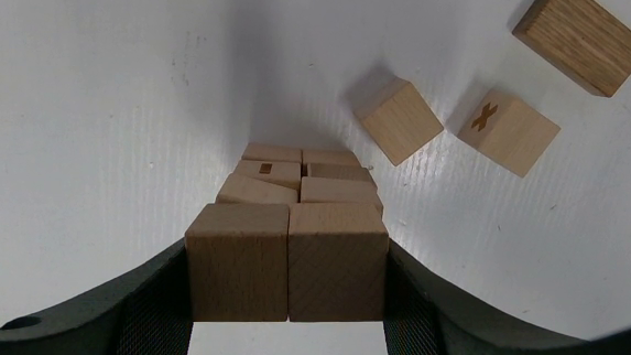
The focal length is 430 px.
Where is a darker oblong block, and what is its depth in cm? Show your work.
Pixel: (581, 36)
Opposite edges: (534, 2), (627, 76)
Span in the image = sqrt((627 - 534)**2 + (76 - 2)**2) = 119 px
Actual span ~ 6.1 cm
Depth = focal length * actual span / span in the image = 430 * 6.1 / 119 = 22.0 cm
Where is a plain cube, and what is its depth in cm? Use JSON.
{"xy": [399, 120], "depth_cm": 20.4}
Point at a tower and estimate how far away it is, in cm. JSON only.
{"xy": [286, 184], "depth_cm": 18.4}
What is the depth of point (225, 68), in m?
0.224
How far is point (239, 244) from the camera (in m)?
0.126
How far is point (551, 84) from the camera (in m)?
0.229
